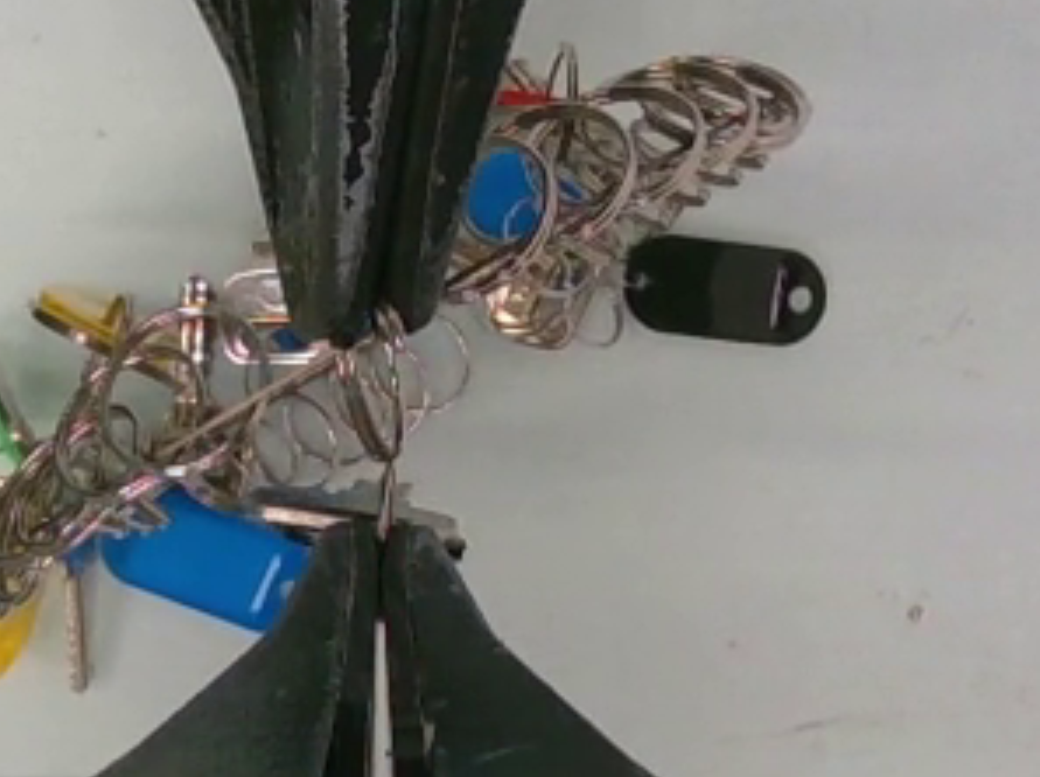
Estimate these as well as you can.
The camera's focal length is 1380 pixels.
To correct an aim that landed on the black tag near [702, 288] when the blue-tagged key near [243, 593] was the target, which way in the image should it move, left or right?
left
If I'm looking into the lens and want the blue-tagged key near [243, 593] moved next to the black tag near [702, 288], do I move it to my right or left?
left
